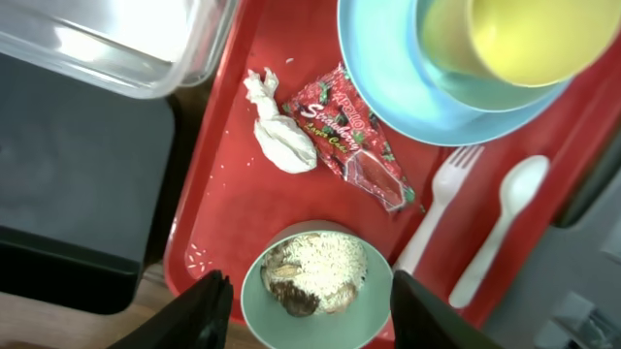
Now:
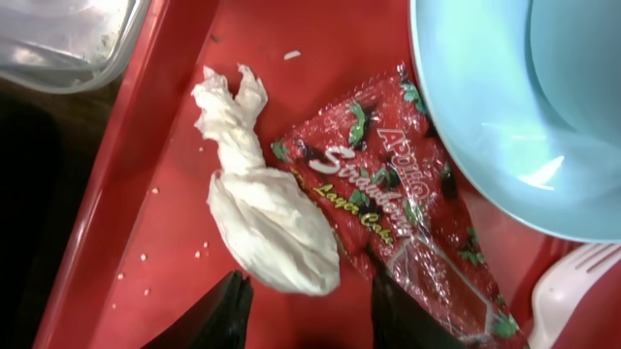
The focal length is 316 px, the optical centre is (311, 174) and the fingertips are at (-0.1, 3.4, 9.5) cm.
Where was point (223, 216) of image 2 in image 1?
[262, 137]
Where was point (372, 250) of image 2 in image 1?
[336, 156]
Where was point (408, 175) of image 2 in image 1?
[352, 117]
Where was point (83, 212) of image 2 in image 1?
[199, 141]
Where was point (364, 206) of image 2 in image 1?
[330, 133]
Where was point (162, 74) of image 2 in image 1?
[229, 74]
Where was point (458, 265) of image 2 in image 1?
[382, 162]
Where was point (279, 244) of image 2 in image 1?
[287, 149]
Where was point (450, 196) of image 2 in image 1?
[375, 127]
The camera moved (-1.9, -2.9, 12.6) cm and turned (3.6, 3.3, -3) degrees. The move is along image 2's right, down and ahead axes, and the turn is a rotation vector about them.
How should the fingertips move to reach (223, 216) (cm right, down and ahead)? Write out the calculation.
In image 1: (262, 137)
Lens distortion: small
With the camera's turn undone = (262, 137) rotated by (-3.6, -3.3, 3) degrees = (245, 154)
Shift in y = 154 - 216 = -62 px
Pixels from centre = 154 - 174 = -20 px
Depth = (focal length * move down - pixels from centre * move ahead) / shift = (316 * (-2.9) - (-20) * 12.6) / (-62) = (-916.4 - (-252)) / (-62) = -664.4 / (-62) = 10.7 cm
Right of the camera = (x - centre x) * depth / focal length = (223 - 311) * 10.7 / 316 = -3.0 cm
Down from the camera = (y - centre y) * depth / focal length = (216 - 174) * 10.7 / 316 = 1.4 cm
Offset = (right, down, depth) - fingertips = (-3.0, 1.4, 10.7) - (-0.1, 3.4, 9.5) = (-2.9, -2.0, 1.2) cm
Would closing now pinch that exact spot? no
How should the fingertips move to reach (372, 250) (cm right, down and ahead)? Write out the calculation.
In image 1: (336, 156)
Lens distortion: small
With the camera's turn undone = (336, 156) rotated by (-3.6, -3.3, 3) degrees = (318, 177)
Shift in y = 177 - 250 = -73 px
Pixels from centre = 177 - 174 = 3 px
Depth = (focal length * move down - pixels from centre * move ahead) / shift = (316 * (-2.9) - 3 * 12.6) / (-73) = (-916.4 - 37.8) / (-73) = -954.2 / (-73) = 13.1 cm
Right of the camera = (x - centre x) * depth / focal length = (372 - 311) * 13.1 / 316 = 2.5 cm
Down from the camera = (y - centre y) * depth / focal length = (250 - 174) * 13.1 / 316 = 3.2 cm
Offset = (right, down, depth) - fingertips = (2.5, 3.2, 13.1) - (-0.1, 3.4, 9.5) = (2.6, -0.2, 3.6) cm
Would closing now pinch that exact spot? no
